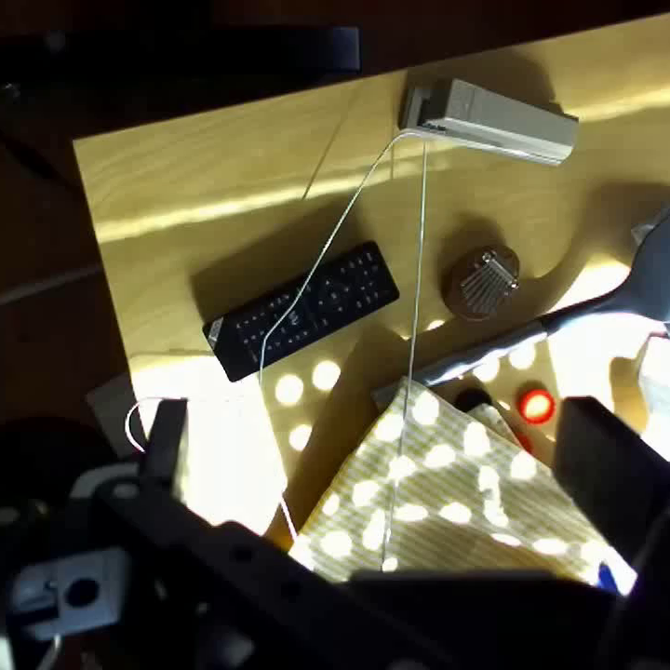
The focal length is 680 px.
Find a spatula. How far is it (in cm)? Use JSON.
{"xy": [668, 269], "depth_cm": 57.4}
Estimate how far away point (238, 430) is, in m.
0.597
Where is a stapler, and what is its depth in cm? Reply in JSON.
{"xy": [500, 119], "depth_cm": 52.8}
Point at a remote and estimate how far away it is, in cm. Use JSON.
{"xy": [304, 311], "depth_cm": 55.6}
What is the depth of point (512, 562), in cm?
58.9
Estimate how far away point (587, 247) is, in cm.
59.0
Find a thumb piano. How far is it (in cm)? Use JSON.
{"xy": [482, 281], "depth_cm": 56.8}
